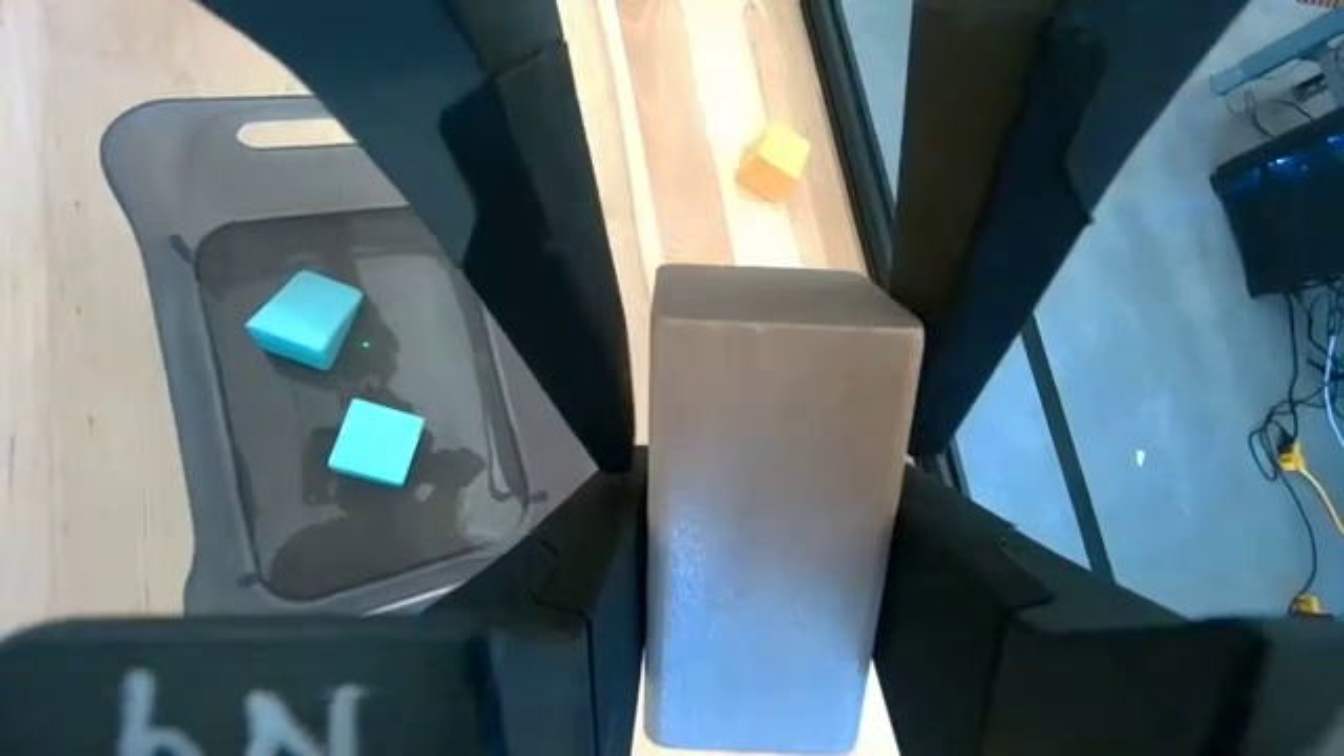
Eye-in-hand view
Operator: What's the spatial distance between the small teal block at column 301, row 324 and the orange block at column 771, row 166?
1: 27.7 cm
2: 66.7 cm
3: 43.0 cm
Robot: 1
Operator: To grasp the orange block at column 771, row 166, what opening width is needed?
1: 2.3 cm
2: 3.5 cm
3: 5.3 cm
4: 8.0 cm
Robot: 2
